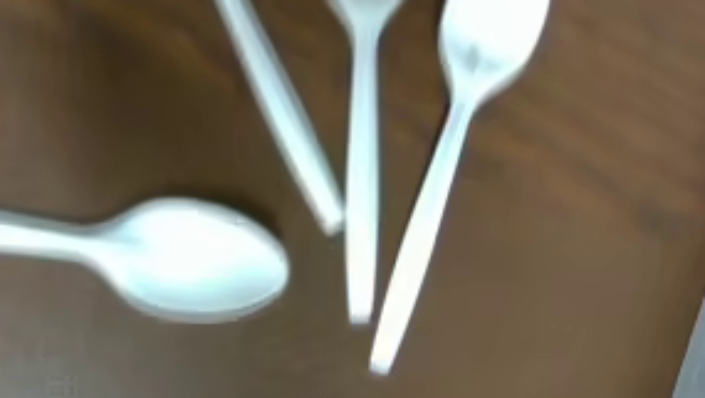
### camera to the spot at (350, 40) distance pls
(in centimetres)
30.1 cm

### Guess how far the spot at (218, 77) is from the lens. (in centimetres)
28.6 cm

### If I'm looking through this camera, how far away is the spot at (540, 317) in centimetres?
31.5 cm

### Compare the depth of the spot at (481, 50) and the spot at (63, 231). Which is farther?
The spot at (481, 50)

